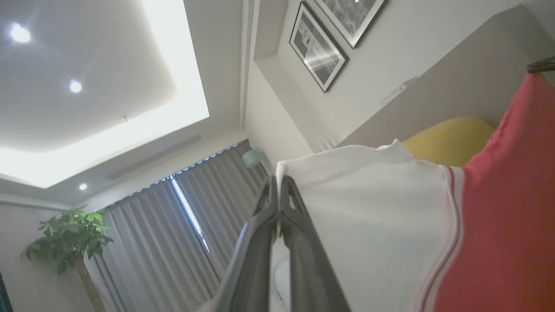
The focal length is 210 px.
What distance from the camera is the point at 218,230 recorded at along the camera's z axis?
11.344 ft

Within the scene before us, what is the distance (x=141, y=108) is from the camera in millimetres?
2479

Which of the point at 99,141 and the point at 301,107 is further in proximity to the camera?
the point at 99,141

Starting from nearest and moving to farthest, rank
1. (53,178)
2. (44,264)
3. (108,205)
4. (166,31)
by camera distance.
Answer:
1. (166,31)
2. (44,264)
3. (53,178)
4. (108,205)

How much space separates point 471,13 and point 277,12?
1448 mm

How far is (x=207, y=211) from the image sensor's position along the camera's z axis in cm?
351.4

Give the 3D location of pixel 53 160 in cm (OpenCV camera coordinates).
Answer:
(-264.0, -5.5, 237.0)

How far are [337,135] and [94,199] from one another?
3.71m

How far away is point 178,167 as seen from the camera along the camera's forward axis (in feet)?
11.76

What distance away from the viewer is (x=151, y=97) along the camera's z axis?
242.2cm

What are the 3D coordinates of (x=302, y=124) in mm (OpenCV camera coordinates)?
(250, -403, 2099)

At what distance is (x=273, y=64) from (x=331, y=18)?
910 millimetres

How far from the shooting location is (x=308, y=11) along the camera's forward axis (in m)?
1.58

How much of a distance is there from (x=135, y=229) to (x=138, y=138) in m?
1.47

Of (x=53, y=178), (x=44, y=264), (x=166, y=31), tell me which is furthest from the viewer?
(x=53, y=178)

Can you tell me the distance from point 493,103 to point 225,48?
223.4 cm

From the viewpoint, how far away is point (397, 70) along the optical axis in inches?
49.03

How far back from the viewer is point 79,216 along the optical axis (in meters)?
2.51

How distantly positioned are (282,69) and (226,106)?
1.23 metres

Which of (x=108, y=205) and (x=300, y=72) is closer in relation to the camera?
(x=300, y=72)

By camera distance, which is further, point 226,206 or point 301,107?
point 226,206

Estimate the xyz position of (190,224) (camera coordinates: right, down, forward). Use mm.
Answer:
(-1411, 958, 3415)

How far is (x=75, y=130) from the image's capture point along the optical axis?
221.2cm
